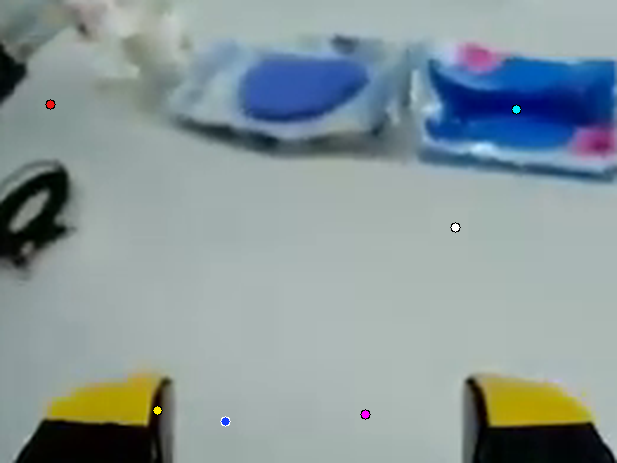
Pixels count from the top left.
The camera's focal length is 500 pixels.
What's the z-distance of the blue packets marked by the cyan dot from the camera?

287 millimetres

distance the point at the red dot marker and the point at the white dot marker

516 millimetres

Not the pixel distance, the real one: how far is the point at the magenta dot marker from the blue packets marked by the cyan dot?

201 millimetres

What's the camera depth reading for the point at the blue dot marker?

238 millimetres

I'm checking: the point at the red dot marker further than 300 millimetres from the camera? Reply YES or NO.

YES

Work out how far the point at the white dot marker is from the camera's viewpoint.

267 millimetres

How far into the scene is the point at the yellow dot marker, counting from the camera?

92 millimetres

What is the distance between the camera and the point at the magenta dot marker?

220 millimetres

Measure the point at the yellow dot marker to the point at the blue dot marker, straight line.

158 millimetres

